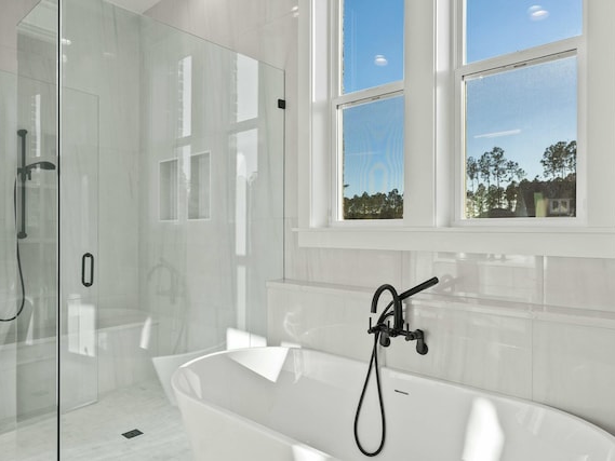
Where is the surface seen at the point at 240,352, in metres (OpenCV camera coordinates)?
(-0.33, 0.60, 2.26)

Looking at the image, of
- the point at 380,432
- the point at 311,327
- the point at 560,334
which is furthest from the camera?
the point at 311,327

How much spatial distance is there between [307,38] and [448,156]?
104 centimetres

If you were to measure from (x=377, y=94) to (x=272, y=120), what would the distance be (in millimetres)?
602

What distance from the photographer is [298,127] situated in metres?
2.52

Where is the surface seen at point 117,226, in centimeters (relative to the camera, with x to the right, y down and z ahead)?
(-82, -2, 199)

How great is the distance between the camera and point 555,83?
1.79 meters

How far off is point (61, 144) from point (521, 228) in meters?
1.91

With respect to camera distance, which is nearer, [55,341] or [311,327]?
[55,341]

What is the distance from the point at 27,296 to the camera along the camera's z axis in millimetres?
2156

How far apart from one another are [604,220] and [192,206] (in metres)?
1.69

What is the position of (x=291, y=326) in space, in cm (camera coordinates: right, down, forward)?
(-9, 51, 243)

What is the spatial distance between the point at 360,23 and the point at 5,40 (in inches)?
70.5

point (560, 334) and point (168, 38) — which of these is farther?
point (168, 38)

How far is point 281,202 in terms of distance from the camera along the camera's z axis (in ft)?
8.50

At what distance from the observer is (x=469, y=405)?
5.59 ft

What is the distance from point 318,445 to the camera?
6.80 ft

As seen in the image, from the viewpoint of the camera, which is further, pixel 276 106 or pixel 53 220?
pixel 276 106

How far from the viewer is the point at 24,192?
84.3 inches

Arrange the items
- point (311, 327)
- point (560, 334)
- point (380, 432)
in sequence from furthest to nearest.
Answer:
point (311, 327), point (380, 432), point (560, 334)

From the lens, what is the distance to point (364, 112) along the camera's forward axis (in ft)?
7.89

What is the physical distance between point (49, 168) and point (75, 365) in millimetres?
849

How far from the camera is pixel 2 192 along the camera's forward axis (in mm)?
2266
